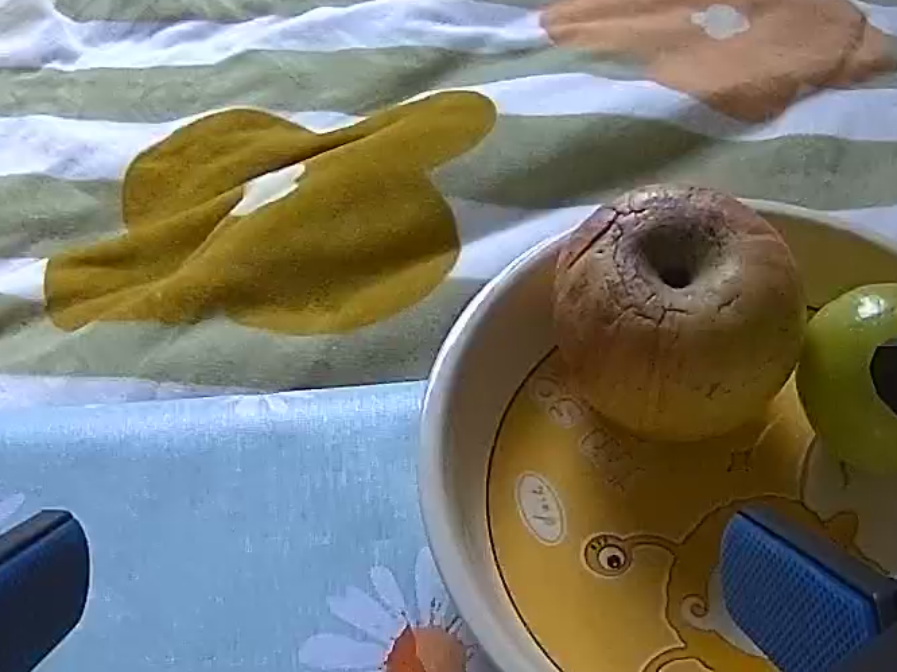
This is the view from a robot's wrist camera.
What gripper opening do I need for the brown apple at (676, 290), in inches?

About 2.7 in

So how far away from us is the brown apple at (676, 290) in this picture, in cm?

About 25.7 cm

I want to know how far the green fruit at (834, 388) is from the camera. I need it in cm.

About 25.5 cm

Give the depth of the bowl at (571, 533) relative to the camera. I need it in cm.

About 26.6 cm

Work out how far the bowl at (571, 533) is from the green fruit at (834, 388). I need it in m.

About 0.082 m

